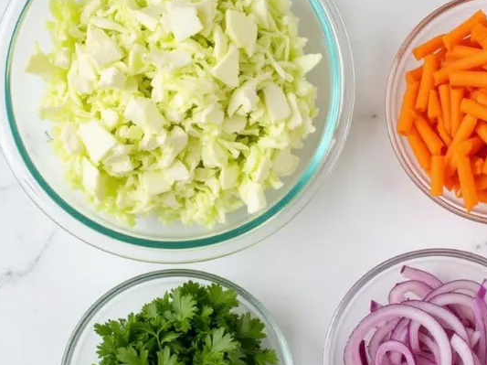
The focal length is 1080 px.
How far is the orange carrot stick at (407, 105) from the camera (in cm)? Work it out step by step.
Endpoints: (413, 82), (402, 135)
Physical size: about 3.0 cm
Apparent size = sqrt((413 - 402)^2 + (135 - 82)^2) = 54 px
Depth = focal length * physical size / apparent size = 1080 * 3.0 / 54 = 60.0 cm
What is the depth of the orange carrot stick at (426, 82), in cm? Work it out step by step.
Endpoints: (432, 53), (421, 111)
Physical size: about 3.2 cm
Apparent size = sqrt((432 - 421)^2 + (111 - 53)^2) = 59 px
Depth = focal length * physical size / apparent size = 1080 * 3.2 / 59 = 58.6 cm
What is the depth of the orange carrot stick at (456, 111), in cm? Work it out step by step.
Endpoints: (453, 88), (453, 136)
Physical size: about 2.6 cm
Apparent size = 136 - 88 = 48 px
Depth = focal length * physical size / apparent size = 1080 * 2.6 / 48 = 58.5 cm
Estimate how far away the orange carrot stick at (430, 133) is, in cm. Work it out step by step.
Endpoints: (418, 115), (440, 154)
Physical size: about 2.5 cm
Apparent size = sqrt((440 - 418)^2 + (154 - 115)^2) = 45 px
Depth = focal length * physical size / apparent size = 1080 * 2.5 / 45 = 60.0 cm
